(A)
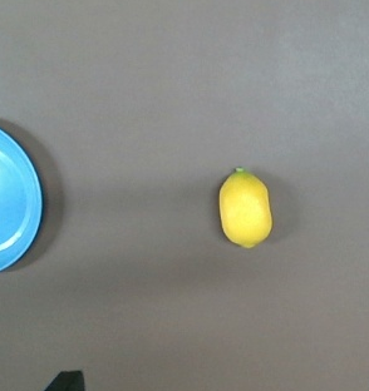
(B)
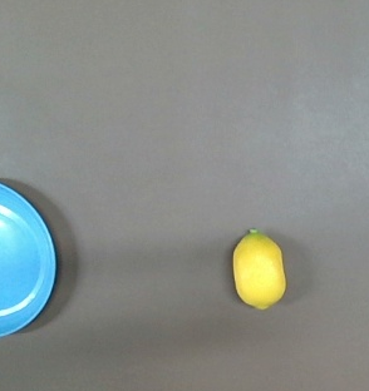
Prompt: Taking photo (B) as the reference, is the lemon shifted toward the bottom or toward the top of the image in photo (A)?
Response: toward the top

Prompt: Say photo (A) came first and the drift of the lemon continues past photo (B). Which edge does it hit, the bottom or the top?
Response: the bottom

